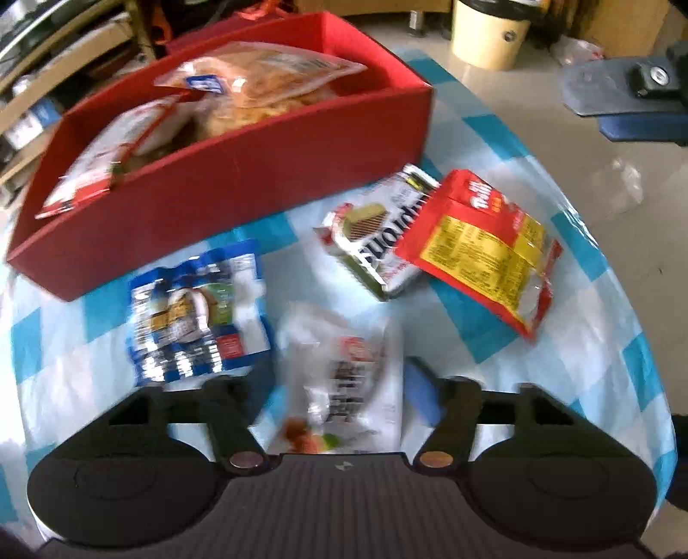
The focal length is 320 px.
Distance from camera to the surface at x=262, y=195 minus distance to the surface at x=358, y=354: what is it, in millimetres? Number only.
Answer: 35
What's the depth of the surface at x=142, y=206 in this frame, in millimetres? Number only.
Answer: 144
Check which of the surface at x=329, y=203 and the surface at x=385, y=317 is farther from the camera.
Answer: surface at x=329, y=203
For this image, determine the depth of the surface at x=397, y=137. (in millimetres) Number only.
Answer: 171
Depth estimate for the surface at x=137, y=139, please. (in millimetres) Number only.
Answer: 144
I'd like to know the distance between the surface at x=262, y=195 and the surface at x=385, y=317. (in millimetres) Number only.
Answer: 99
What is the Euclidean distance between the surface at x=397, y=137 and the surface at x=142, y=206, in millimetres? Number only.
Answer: 148
